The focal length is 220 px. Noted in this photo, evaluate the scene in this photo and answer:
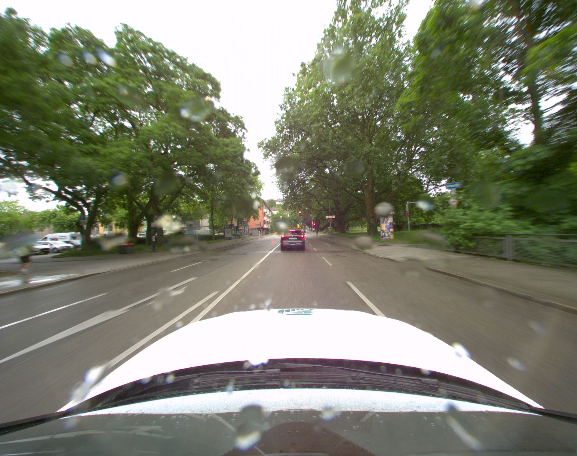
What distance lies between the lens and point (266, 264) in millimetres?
9587

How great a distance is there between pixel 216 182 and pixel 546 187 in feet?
83.4

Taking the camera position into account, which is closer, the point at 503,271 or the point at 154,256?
the point at 503,271

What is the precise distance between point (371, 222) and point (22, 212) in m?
92.8

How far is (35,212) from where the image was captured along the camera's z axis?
62889mm

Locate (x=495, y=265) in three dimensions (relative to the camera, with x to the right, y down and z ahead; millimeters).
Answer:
(6700, 1274, 7117)

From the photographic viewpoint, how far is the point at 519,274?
5.90m

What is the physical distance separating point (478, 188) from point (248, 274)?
10606 millimetres

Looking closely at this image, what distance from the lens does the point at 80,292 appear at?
19.7 feet

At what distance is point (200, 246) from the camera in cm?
2347

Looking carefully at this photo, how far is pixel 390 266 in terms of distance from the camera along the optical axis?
27.9ft

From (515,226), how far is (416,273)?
175 inches

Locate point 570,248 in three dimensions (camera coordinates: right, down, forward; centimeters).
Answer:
(926, 70, 720)

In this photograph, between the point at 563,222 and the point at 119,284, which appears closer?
the point at 119,284

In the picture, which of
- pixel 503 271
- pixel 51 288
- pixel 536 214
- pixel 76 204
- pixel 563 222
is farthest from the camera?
pixel 76 204

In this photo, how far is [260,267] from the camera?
355 inches

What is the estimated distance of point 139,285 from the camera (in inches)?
260

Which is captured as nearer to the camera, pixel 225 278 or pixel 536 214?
pixel 225 278

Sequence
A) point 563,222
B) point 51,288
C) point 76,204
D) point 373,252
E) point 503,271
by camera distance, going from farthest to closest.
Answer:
point 76,204
point 373,252
point 563,222
point 51,288
point 503,271

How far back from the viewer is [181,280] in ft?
22.8

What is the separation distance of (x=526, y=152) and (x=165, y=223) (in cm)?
2898

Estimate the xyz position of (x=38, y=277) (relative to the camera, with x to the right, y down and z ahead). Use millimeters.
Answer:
(-9860, 1931, 8371)

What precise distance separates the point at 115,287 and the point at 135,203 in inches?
832
